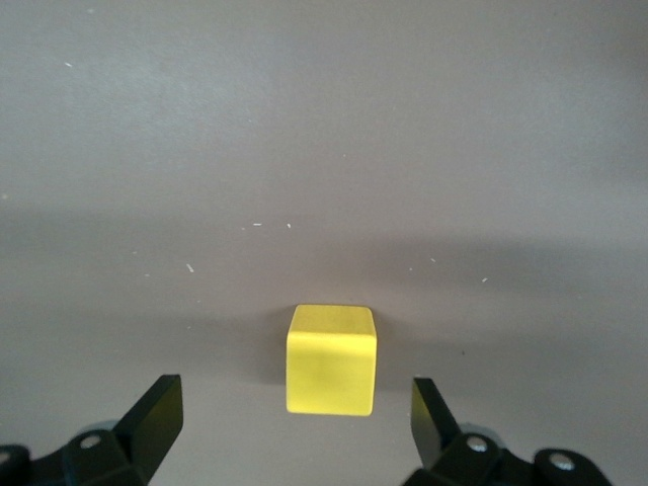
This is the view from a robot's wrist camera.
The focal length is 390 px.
Depth ordering question: the spot at pixel (367, 339) in front of the spot at pixel (151, 235) relative to the camera?
Answer:
yes
Which of the cube @ (331, 359) and the spot at pixel (80, 446) is at the front, depth-wise?
Answer:
the spot at pixel (80, 446)
Estimate how far from the lens the spot at pixel (371, 390) is.
Answer:
21.7 centimeters
Can you tell how far the spot at pixel (410, 168) is from the camera?
Answer:
24.1 centimeters
Give me the depth of the spot at pixel (557, 228).
Answer:
24.5 centimeters
Along the viewing direction, how far away is the spot at pixel (368, 226)?
Answer:
24.9 centimeters
Give me the direct distance from the cube @ (331, 359) to the spot at pixel (371, 390).
Answer:
2.8 centimeters
